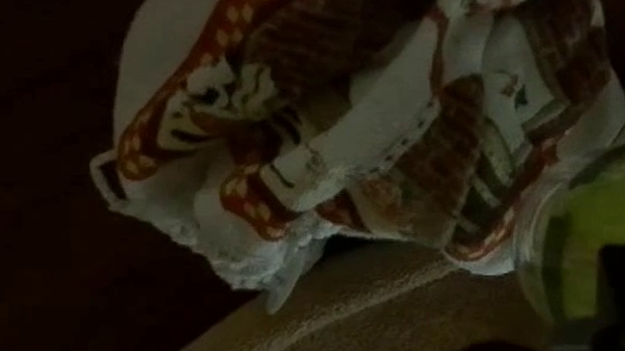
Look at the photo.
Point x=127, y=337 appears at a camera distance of 0.532 m.
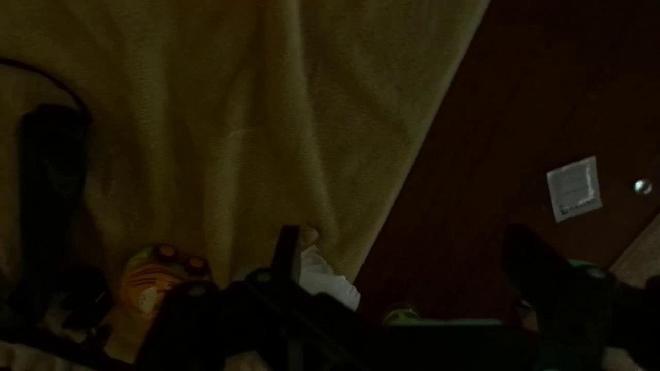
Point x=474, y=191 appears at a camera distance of 0.514 m.
